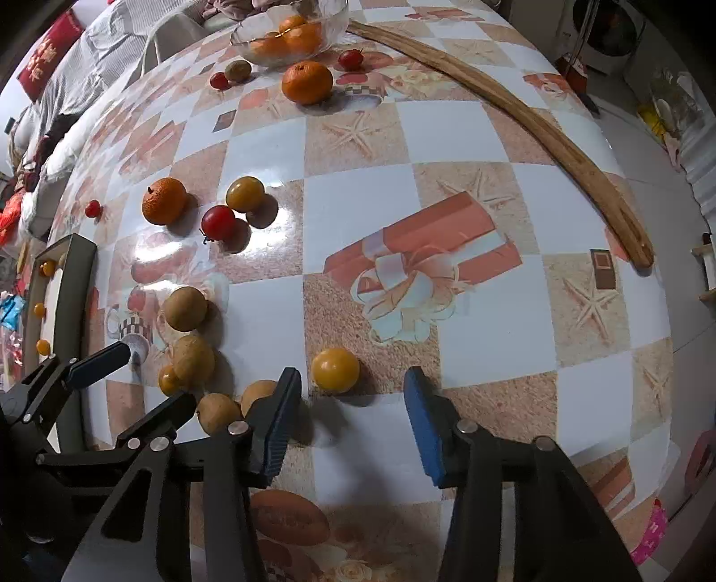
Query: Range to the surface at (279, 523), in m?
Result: Maybe 0.121 m.
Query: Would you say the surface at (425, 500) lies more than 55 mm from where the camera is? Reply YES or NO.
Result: YES.
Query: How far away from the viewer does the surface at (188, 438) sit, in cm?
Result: It's about 13.9 cm away.
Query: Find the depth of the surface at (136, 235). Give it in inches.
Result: About 7.0 in.
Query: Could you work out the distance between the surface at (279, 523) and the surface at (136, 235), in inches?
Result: Roughly 9.6 in in a straight line.
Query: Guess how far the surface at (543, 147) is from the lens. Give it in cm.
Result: Maybe 13.3 cm.
